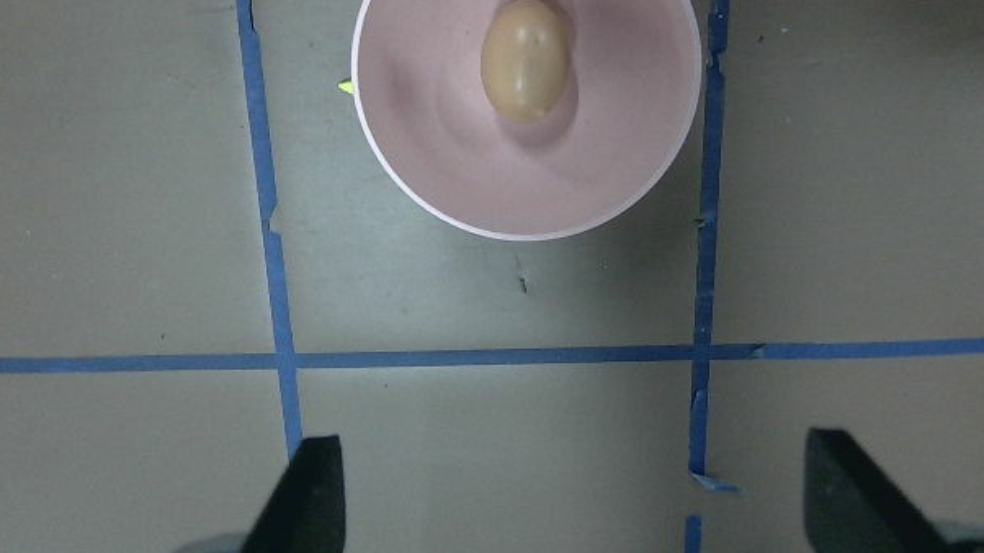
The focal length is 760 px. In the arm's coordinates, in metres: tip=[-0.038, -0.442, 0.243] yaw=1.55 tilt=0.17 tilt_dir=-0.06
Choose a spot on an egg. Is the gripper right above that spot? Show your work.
Egg: pixel (525, 62)
Where the gripper would land: (536, 170)
Error right in the picture ≈ -0.006 m
Error up in the picture ≈ 0.057 m
Picture right, in the arm's axes = (cos(yaw), sin(yaw)) = (cos(1.55), sin(1.55)) = (0.021, 1.000)
Picture up, in the arm's axes = (-sin(yaw), cos(yaw)) = (-1.000, 0.021)
Move = error right × picture right + error up × picture up = -0.006 × (0.021, 1.000) + 0.057 × (-1.000, 0.021) = (-0.057, -0.005) m
New position = tip + move = (-0.038, -0.442) + (-0.057, -0.005) = (-0.095, -0.447) m
Length of the move = √((-0.057)² + (-0.005)²) = 0.057 m
Lined up (within 0.02 m)? 0.057 ≥ 0.02, so no
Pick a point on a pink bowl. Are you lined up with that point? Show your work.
Pink bowl: pixel (554, 177)
Where the gripper would land: (536, 170)
Error right in the picture ≈ 0.009 m
Error up in the picture ≈ -0.002 m
Picture right, in the arm's axes = (cos(yaw), sin(yaw)) = (cos(1.55), sin(1.55)) = (0.021, 1.000)
Picture up, in the arm's axes = (-sin(yaw), cos(yaw)) = (-1.000, 0.021)
Move = error right × picture right + error up × picture up = 0.009 × (0.021, 1.000) + (-0.002) × (-1.000, 0.021) = (0.002, 0.009) m
New position = tip + move = (-0.038, -0.442) + (0.002, 0.009) = (-0.036, -0.433) m
Length of the move = √(0.002² + 0.009²) = 0.009 m
Lined up (within 0.02 m)? 0.009 < 0.02, so yes
